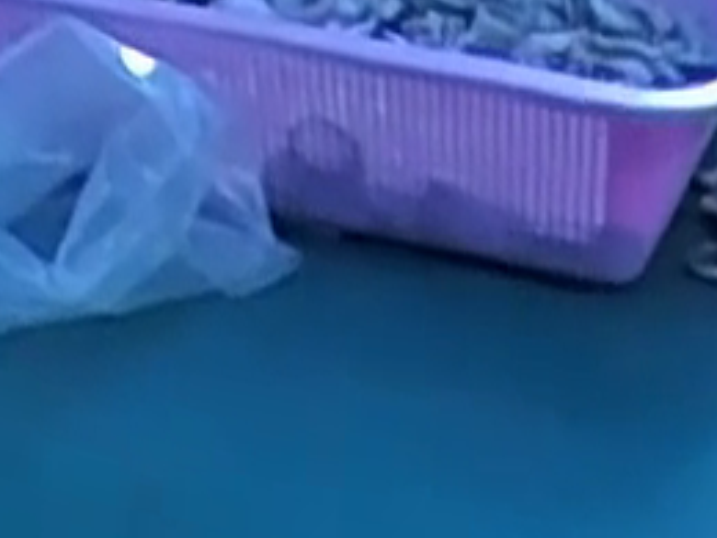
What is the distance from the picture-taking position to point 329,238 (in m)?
0.629

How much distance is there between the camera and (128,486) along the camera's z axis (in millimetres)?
530

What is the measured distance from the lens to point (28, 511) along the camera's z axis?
0.515 metres

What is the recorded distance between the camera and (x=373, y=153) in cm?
60.0

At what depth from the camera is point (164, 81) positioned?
0.575m

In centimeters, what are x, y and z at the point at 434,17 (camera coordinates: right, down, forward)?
(2.7, -9.0, 70.5)

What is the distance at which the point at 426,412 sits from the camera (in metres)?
0.566

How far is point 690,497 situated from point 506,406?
0.233 feet

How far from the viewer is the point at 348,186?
0.616 m

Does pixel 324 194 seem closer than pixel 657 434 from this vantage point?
No

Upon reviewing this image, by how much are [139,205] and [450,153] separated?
3.71 inches

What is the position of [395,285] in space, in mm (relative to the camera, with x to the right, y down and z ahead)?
(12, 5, 622)

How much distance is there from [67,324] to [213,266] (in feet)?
0.186

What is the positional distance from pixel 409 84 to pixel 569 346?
96 mm

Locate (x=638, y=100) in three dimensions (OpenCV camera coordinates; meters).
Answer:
(0.076, -0.046, 0.534)

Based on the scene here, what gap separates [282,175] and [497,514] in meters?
0.152

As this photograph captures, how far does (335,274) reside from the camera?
62.2 centimetres

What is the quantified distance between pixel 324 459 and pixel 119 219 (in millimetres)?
94

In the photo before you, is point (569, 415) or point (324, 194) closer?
point (569, 415)

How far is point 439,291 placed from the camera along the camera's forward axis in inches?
24.64
